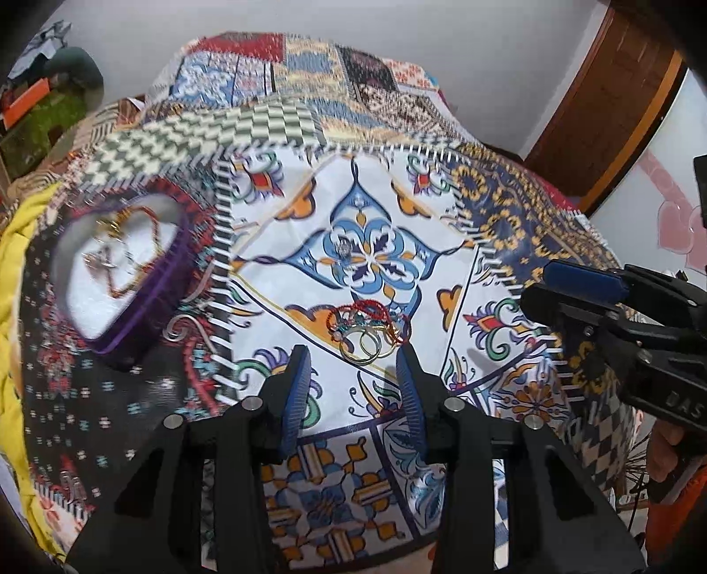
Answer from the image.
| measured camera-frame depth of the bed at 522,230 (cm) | 20.2 |
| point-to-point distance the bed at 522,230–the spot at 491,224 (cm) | 2.9 |
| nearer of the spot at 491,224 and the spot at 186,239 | spot at 186,239 |
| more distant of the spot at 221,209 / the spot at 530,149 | spot at 530,149 |
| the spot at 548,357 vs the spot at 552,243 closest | spot at 548,357 |
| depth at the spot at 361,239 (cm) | 19.2 |
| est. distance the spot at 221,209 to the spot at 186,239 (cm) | 5.3 |
